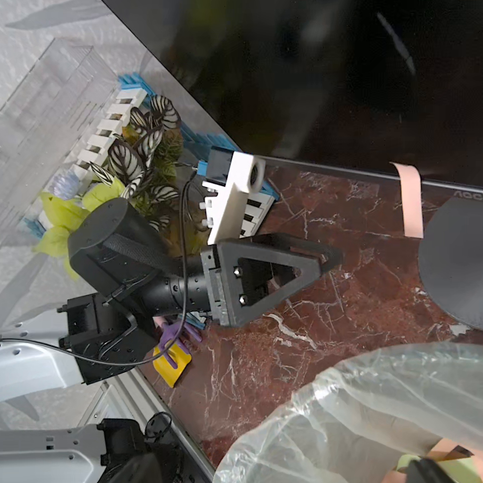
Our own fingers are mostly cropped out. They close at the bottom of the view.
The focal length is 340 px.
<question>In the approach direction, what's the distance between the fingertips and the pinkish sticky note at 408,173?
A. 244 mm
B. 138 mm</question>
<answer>A</answer>
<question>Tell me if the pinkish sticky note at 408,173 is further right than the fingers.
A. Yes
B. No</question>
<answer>A</answer>
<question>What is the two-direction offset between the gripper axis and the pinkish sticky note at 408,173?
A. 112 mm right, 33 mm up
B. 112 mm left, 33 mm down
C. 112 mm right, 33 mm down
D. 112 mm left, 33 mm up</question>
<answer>A</answer>
